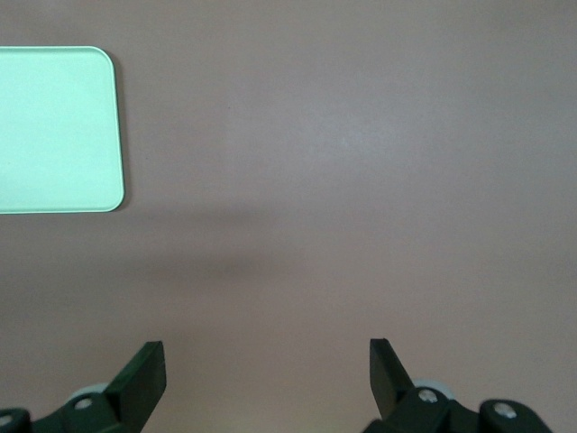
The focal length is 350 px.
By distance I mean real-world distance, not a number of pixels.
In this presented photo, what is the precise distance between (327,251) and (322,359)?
8.13 inches

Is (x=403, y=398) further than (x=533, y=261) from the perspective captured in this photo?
No

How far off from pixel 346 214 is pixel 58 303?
1.777 ft

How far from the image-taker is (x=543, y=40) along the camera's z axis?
1.853 ft

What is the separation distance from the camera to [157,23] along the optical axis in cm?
55.5

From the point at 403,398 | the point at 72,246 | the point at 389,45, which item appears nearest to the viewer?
the point at 403,398

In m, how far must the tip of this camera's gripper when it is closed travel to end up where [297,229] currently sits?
0.447

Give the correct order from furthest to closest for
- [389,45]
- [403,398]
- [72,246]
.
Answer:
[72,246] > [389,45] > [403,398]

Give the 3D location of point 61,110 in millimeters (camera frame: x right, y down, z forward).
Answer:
(-379, -178, 571)

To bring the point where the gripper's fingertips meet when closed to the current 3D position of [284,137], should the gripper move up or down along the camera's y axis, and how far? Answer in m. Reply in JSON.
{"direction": "up", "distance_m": 0.194}

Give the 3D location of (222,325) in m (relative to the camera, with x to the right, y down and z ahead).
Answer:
(-0.125, 0.195, 0.634)

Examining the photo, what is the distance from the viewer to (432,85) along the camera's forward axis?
0.574 metres

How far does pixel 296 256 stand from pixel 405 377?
50.1 centimetres

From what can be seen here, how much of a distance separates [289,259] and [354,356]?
0.223m

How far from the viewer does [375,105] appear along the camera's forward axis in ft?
1.896

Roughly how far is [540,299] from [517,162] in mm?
257

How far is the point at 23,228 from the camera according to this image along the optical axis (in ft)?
1.979

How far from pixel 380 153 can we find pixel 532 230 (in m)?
0.306

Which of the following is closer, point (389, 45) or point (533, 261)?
point (389, 45)

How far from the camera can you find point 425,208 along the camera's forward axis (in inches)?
23.83

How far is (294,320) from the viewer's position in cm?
63.4

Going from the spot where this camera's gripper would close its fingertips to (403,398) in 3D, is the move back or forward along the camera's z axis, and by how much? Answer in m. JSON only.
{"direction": "back", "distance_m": 0.054}

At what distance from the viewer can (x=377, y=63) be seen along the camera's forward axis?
0.568 meters

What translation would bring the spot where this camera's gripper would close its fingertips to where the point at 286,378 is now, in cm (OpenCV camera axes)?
(0.2, 24.1, 48.7)

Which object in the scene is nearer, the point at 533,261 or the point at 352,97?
the point at 352,97

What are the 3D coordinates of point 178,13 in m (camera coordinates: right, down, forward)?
(-0.179, -0.326, 0.553)

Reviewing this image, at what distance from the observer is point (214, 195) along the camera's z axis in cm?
59.8
